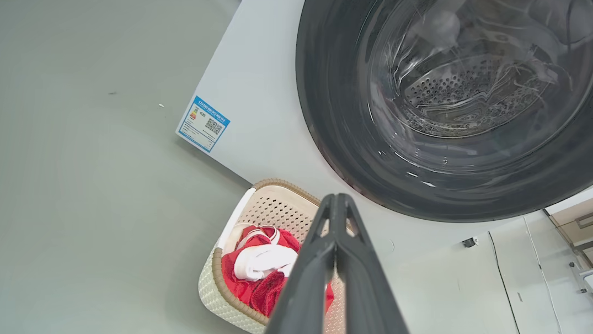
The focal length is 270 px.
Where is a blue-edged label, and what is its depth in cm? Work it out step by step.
Pixel: (204, 124)
Edges: (187, 114), (220, 136)
Span in the image = √((220 - 187)² + (136 - 114)²) = 40 px
True span ≈ 7.2 cm
Distance = focal length · true span / span in the image = 270 · 7.2 / 40 = 48.6 cm
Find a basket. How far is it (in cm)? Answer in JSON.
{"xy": [275, 204], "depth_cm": 52.7}
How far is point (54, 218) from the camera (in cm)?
36.8
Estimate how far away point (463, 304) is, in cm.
103.7
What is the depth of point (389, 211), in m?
0.561
